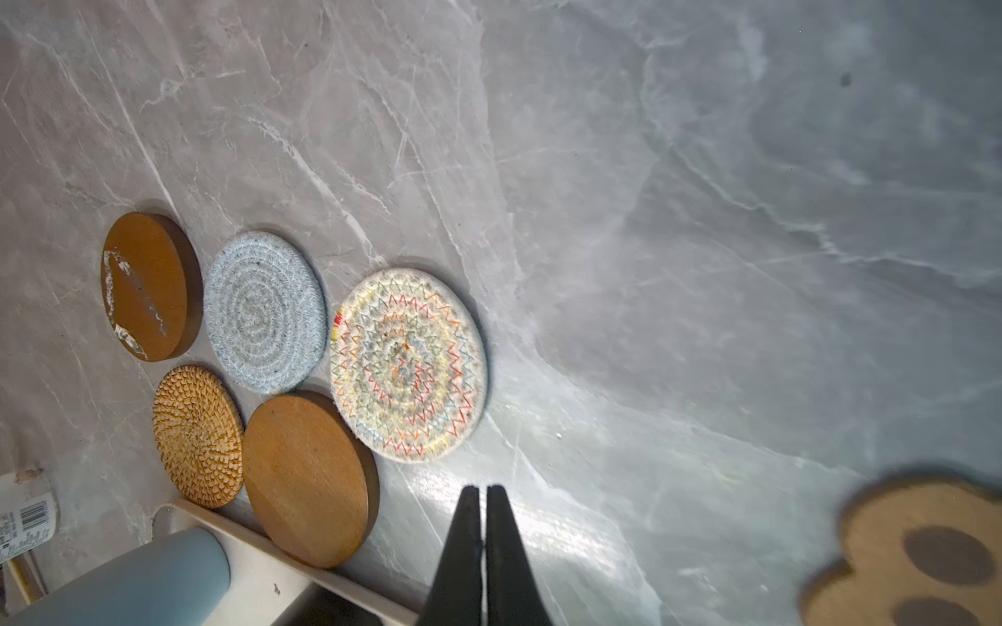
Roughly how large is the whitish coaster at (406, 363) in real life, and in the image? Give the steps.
True span ≈ 10.6 cm
Edge pixels: (396, 266), (419, 462)
Span in the image = √((419 - 396)² + (462 - 266)²) = 197 px
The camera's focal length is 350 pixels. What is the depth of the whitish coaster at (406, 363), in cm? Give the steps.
Distance from the camera = focal length × true span / span in the image = 350 × 10.6 / 197 = 18.8 cm
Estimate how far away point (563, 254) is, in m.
0.170
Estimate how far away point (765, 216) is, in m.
0.141
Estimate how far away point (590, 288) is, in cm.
16.7
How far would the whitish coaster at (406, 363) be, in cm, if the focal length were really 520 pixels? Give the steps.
Distance from the camera = focal length × true span / span in the image = 520 × 10.6 / 197 = 28.0 cm
